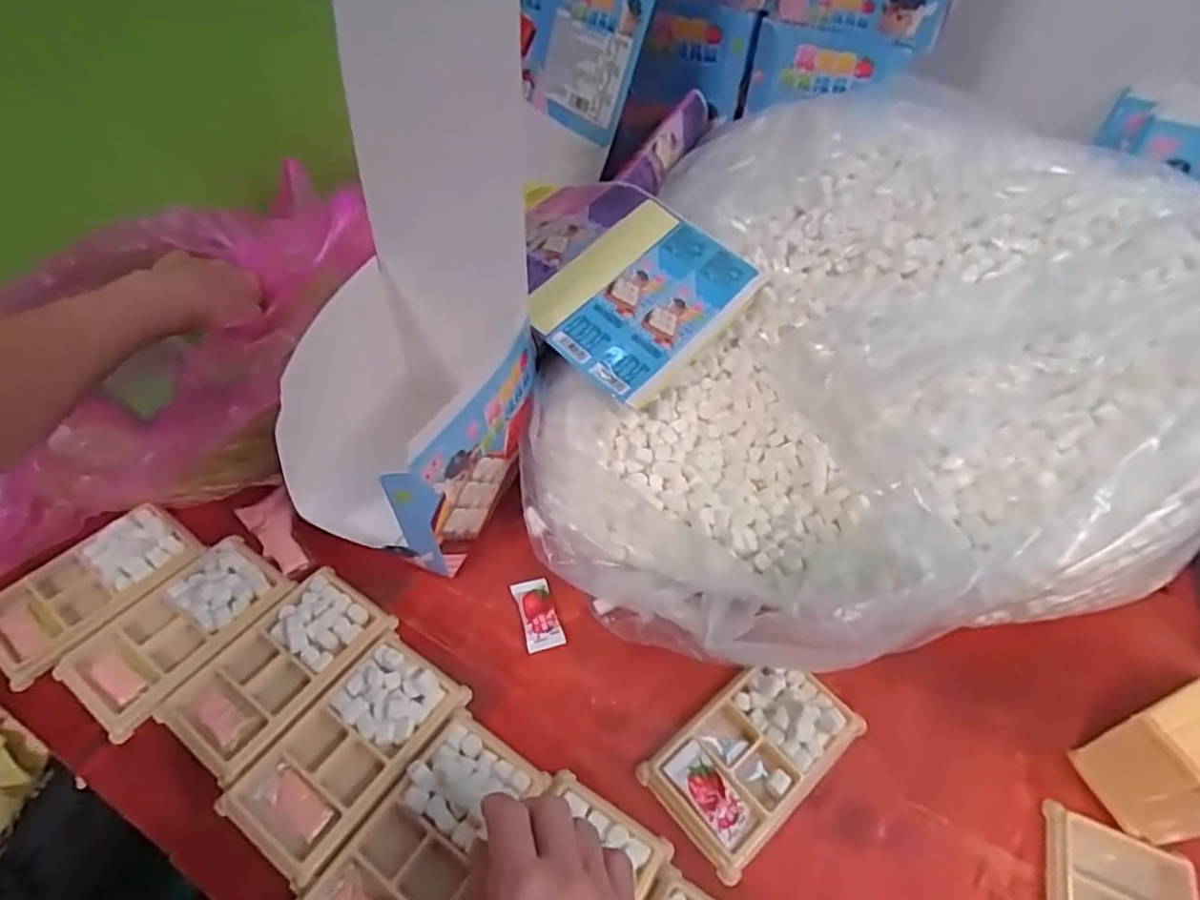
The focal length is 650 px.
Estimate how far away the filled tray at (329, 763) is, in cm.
41.6
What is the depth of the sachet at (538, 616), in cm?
48.3
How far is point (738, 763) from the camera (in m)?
0.41
